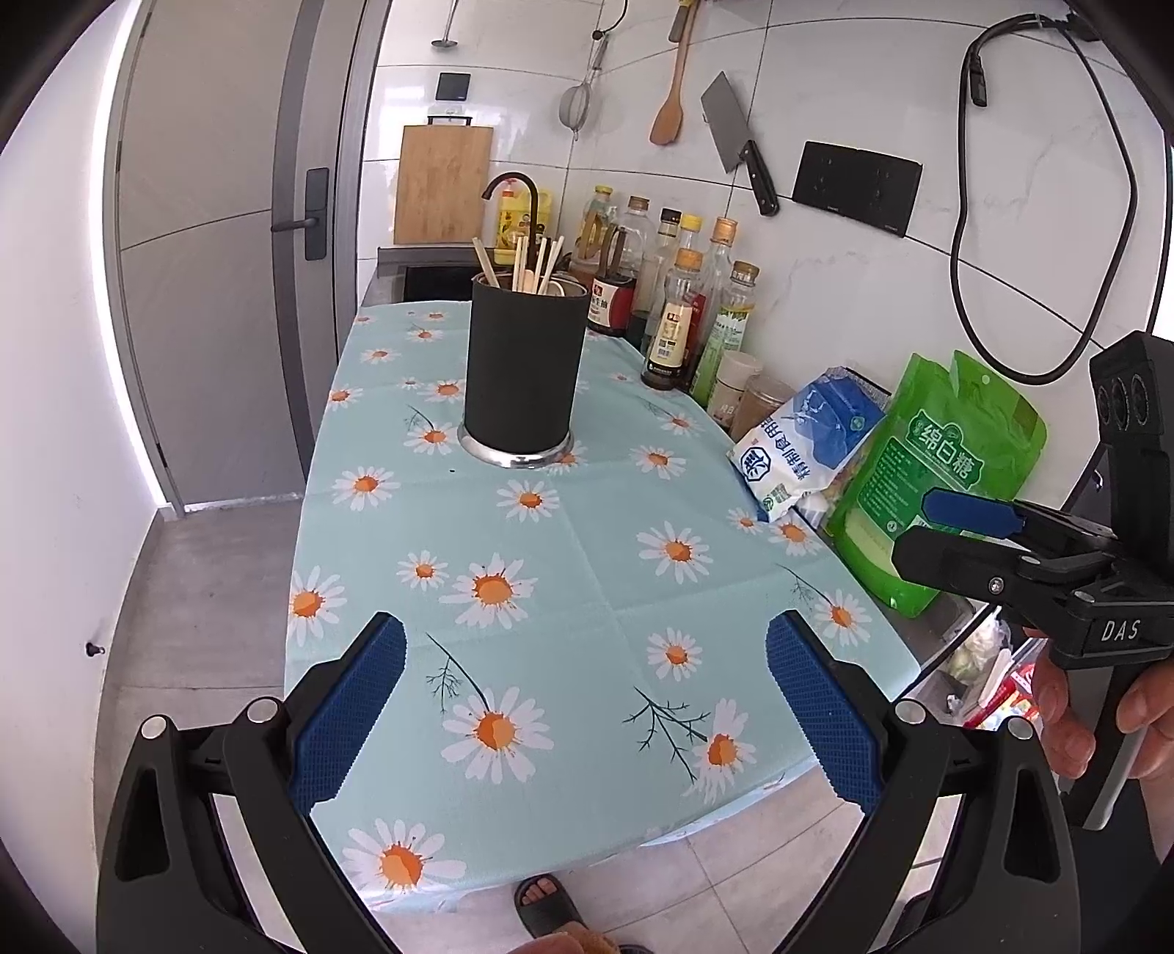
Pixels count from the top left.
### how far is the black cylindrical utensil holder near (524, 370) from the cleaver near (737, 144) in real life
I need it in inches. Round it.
Around 19 inches

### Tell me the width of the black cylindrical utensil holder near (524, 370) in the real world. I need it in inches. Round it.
Around 4 inches

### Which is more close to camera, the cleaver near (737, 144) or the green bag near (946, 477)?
The green bag

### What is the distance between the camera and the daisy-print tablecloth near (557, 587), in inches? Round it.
Around 13 inches

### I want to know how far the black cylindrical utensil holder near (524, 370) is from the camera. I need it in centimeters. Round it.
Around 37 centimeters

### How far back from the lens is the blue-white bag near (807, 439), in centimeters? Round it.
Around 43 centimeters

